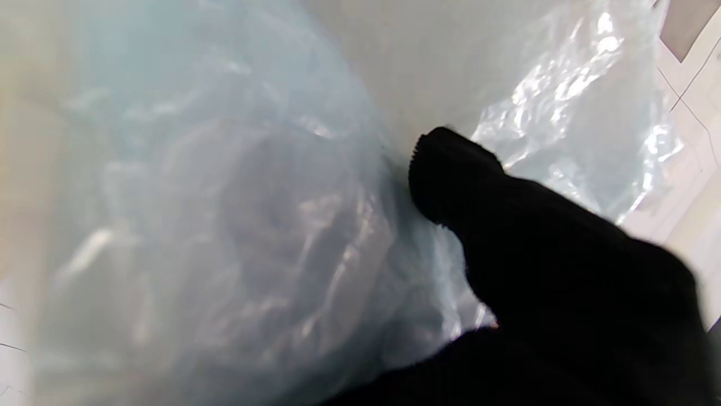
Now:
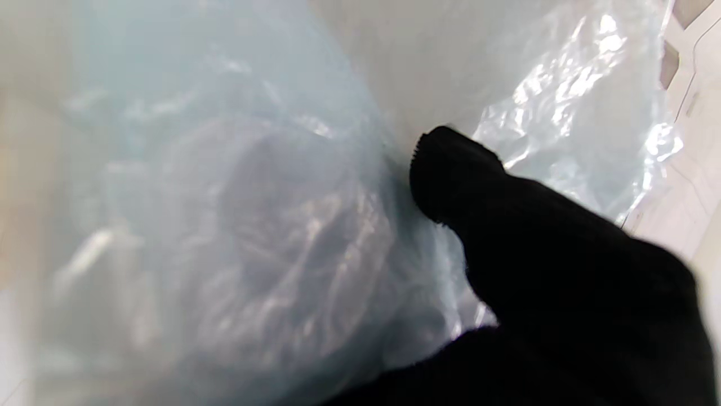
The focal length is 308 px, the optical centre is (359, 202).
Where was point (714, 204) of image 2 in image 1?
out of view
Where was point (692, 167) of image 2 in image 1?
[711, 113]
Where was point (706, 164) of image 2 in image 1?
out of view
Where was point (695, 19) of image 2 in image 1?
out of view
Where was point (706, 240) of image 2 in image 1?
[709, 187]
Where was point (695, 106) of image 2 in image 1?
out of view
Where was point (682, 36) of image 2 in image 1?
out of view
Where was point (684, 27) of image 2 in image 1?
out of view
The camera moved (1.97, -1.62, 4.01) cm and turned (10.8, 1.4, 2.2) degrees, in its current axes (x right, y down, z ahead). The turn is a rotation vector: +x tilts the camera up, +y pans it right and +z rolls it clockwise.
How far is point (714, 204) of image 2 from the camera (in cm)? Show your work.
Same point in image 1: out of view, so can't triangulate
Estimated depth ≈ 61.8 cm
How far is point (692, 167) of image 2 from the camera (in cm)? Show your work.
Same point in image 1: (711, 113)
Lens distortion: too large to triangulate
Estimated depth ≈ 60.4 cm
